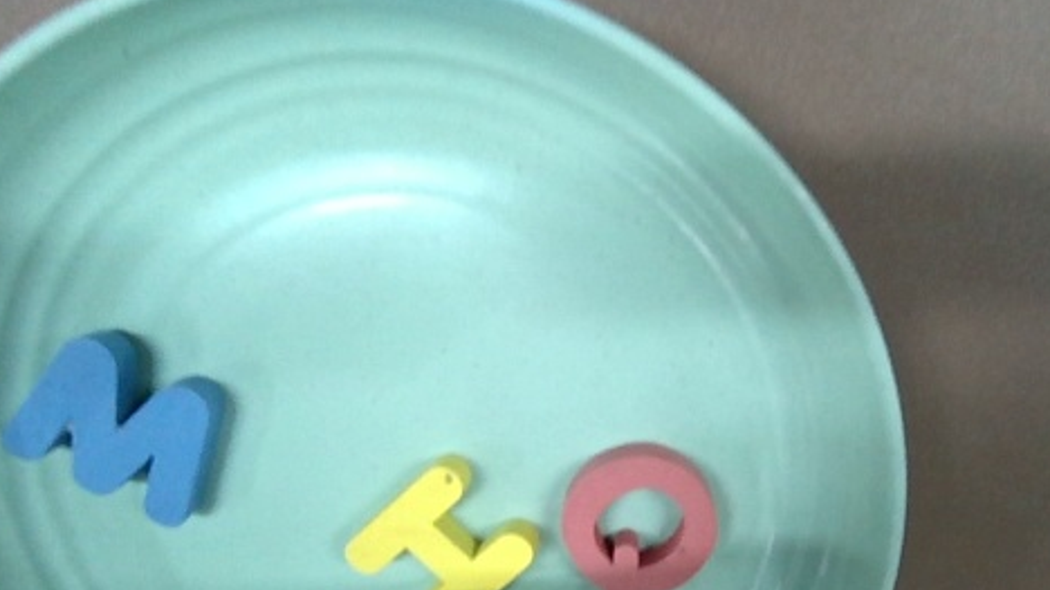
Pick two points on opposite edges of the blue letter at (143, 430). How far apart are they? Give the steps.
Real span: about 3.6 cm
Edge pixels: (41, 381), (209, 462)
Apparent span = sqrt((209 - 41)^2 + (462 - 381)^2) = 187 px
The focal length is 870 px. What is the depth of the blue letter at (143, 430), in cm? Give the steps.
Depth = focal length * real span / apparent span = 870 * 3.6 / 187 = 16.7 cm
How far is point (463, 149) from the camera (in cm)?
16.7
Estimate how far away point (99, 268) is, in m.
0.172
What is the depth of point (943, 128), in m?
0.171
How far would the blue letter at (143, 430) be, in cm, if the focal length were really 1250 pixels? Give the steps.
Depth = focal length * real span / apparent span = 1250 * 3.6 / 187 = 24.1 cm
